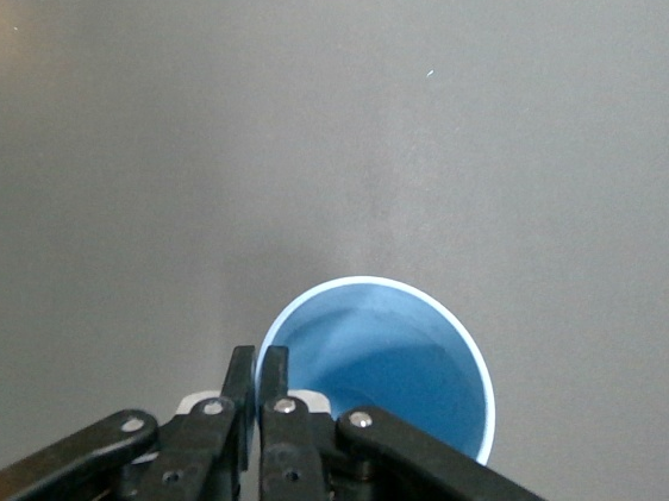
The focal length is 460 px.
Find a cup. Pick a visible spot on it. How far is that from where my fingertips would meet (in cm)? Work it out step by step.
Where the fingertips would meet: at (262, 394), depth ≈ 16.4 cm
Cup: at (368, 340), depth ≈ 19.3 cm
Forward = object depth − fingertip depth = 19.3 − 16.4 = 2.9 cm
Right of the fingertips ≈ 4.2 cm
Down from the fingertips ≈ -1.2 cm
Total distance = √(forward² + right² + down²) = √(2.9² + 4.2² + (-1.2)²) = 5.2 cm
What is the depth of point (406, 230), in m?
0.312
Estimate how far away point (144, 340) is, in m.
0.283
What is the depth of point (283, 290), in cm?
29.6
